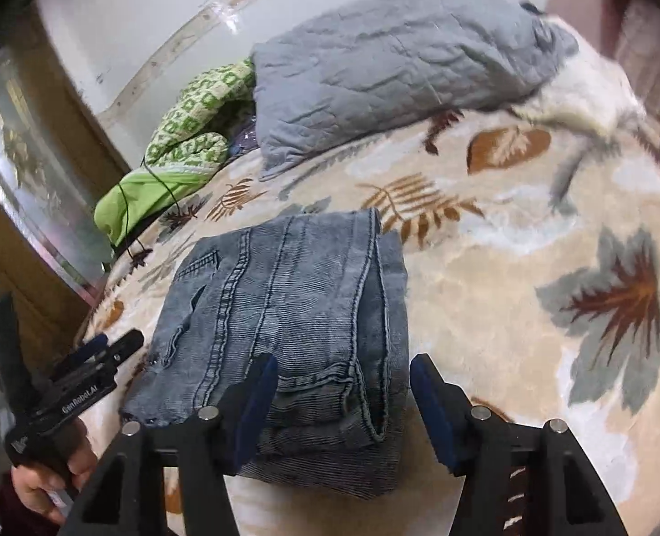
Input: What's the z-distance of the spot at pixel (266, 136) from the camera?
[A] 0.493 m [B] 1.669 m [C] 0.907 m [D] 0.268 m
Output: [A]
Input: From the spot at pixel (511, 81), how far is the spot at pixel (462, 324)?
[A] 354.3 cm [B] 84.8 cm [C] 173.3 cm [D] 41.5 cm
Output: [D]
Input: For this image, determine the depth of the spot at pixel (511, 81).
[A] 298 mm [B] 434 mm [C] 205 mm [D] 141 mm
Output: [A]
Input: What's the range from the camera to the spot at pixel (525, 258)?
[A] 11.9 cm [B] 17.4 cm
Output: [B]
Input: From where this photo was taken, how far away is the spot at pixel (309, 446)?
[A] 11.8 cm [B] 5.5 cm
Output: [A]
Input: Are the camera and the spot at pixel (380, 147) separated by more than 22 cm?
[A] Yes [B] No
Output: [A]
